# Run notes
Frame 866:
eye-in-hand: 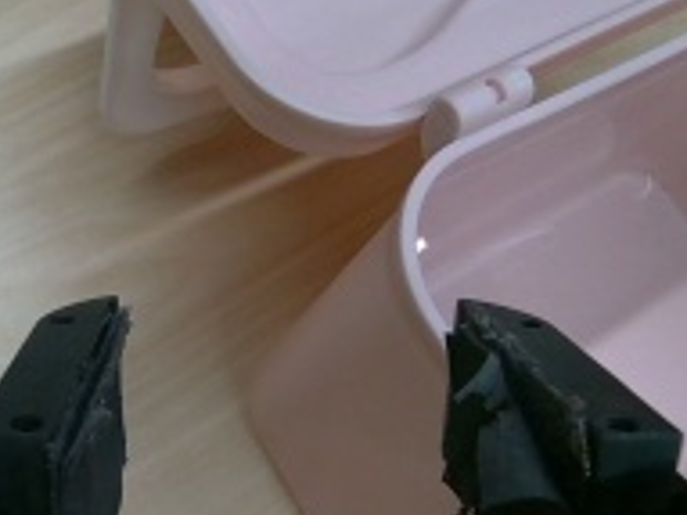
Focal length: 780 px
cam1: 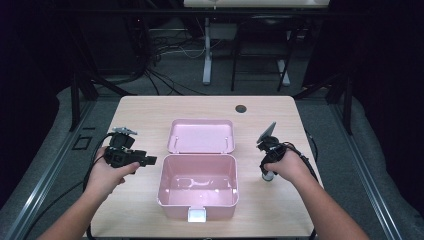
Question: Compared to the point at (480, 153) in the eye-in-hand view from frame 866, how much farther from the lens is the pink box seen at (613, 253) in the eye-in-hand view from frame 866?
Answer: ~16.6 cm

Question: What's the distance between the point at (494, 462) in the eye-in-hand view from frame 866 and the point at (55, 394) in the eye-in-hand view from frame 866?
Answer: ~4.8 cm

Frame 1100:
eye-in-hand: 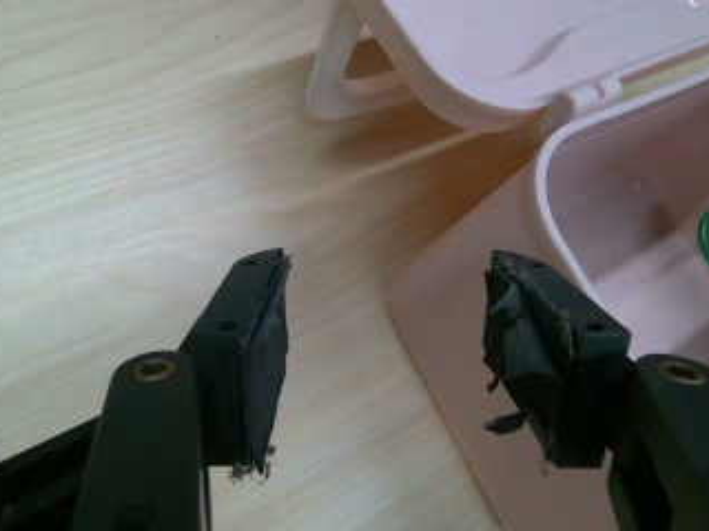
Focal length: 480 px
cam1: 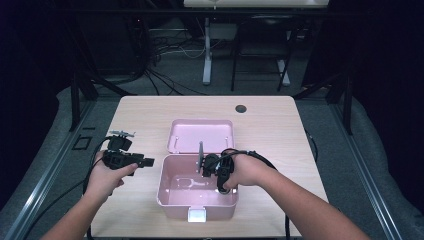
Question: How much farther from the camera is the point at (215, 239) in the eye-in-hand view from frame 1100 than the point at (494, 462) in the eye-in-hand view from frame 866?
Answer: 13.7 cm

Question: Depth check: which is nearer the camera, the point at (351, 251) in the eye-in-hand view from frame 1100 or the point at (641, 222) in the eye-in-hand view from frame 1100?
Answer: The point at (351, 251) in the eye-in-hand view from frame 1100

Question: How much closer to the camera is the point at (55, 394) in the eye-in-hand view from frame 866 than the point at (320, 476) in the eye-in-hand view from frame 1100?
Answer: 13.2 cm

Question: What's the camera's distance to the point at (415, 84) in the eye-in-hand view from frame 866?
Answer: ~16.8 cm

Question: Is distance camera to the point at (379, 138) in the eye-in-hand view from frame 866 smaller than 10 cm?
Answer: No

